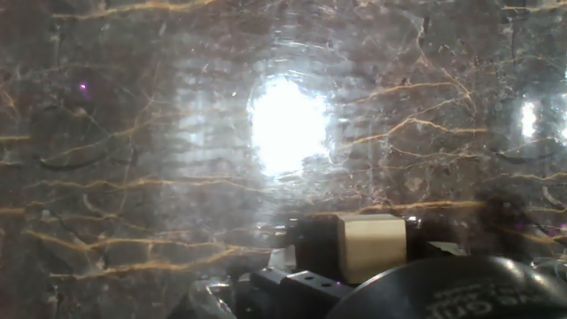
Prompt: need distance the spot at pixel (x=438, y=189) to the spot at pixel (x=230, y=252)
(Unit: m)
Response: 0.122 m or so.

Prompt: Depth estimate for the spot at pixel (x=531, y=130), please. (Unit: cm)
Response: Maybe 22.6 cm.

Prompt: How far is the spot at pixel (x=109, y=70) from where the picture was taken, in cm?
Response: I'd estimate 22.9 cm.

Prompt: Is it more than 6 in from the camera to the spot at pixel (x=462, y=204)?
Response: yes

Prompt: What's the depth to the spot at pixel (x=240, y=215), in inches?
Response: It's roughly 8.9 in from the lens.

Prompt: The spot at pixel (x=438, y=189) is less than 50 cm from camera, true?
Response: yes

